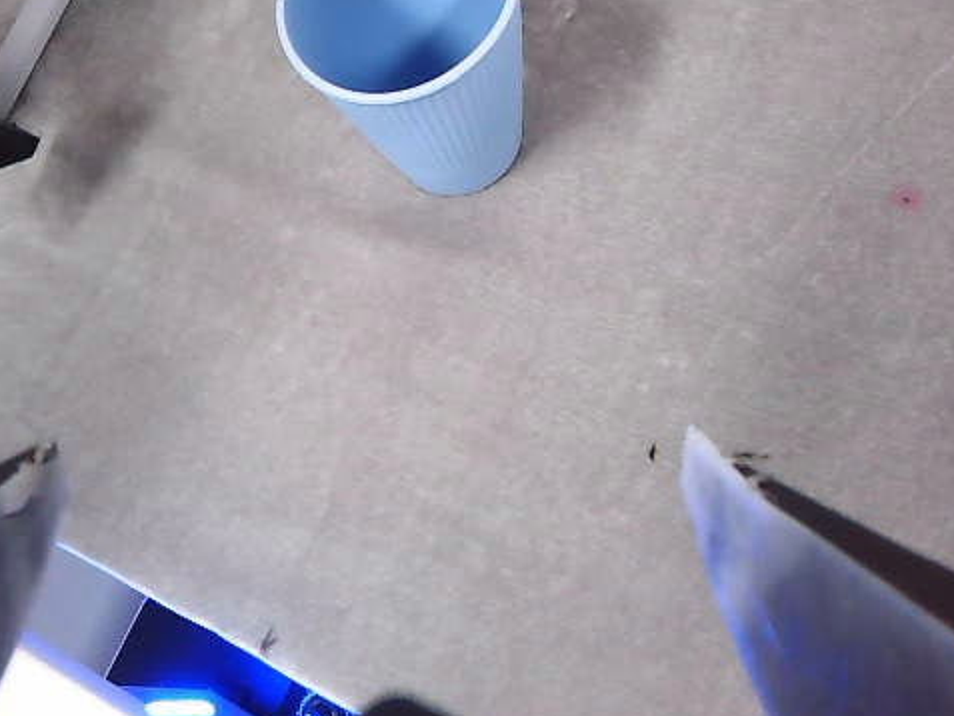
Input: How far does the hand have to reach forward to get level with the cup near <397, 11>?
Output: Along the gripper's pointing direction, the cup near <397, 11> lies ahead of the fingertips by 0.259 metres.
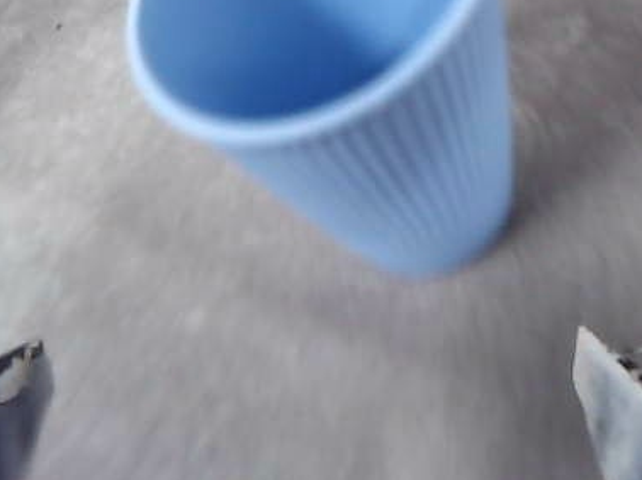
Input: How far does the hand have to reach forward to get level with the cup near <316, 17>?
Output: Along the gripper's pointing direction, the cup near <316, 17> lies ahead of the fingertips by 0.107 metres.
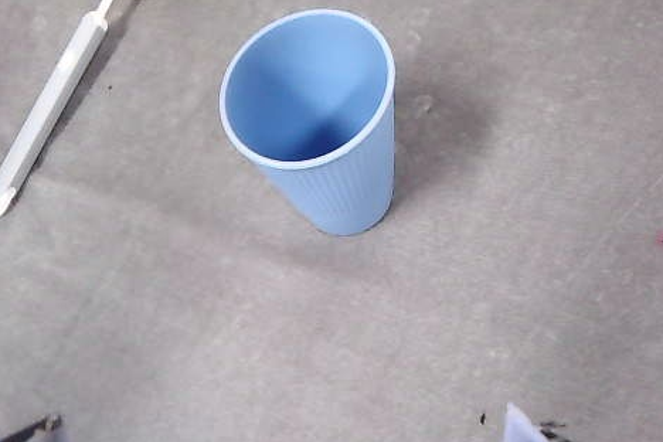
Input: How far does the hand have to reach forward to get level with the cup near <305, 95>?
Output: Along the gripper's pointing direction, the cup near <305, 95> lies ahead of the fingertips by 0.256 metres.
